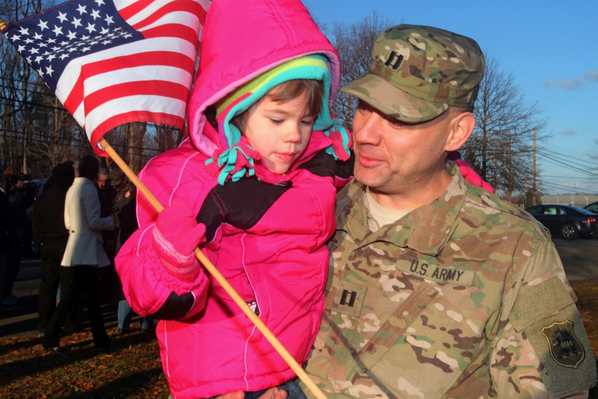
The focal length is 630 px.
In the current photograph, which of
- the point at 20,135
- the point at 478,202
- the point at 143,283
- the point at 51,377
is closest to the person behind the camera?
the point at 143,283

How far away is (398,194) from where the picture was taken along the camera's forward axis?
8.50 ft

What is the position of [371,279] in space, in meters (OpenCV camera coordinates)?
(0.28, 0.31, 2.44)

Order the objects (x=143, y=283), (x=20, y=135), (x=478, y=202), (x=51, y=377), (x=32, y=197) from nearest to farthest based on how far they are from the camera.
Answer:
(x=143, y=283) < (x=478, y=202) < (x=51, y=377) < (x=32, y=197) < (x=20, y=135)

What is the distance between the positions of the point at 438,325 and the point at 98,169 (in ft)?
21.8

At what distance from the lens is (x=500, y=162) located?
4249cm

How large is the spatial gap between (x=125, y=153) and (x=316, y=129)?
27349mm

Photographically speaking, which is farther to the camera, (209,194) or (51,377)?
(51,377)

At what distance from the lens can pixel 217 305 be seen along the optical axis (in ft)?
7.66

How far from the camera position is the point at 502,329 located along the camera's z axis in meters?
2.20

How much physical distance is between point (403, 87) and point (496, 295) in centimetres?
88

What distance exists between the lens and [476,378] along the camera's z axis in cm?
222

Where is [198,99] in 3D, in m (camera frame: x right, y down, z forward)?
(-0.39, -0.39, 2.43)

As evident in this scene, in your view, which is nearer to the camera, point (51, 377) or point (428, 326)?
point (428, 326)

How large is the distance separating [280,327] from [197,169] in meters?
0.66

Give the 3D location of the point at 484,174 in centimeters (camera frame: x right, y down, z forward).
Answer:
(1116, -152, 3766)

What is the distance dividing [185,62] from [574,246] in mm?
23229

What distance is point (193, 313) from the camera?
2.19m

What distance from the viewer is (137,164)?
31.9 m

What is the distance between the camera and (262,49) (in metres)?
2.37

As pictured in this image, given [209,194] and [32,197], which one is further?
[32,197]

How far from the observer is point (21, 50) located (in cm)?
274

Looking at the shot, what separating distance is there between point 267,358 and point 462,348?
0.70 meters
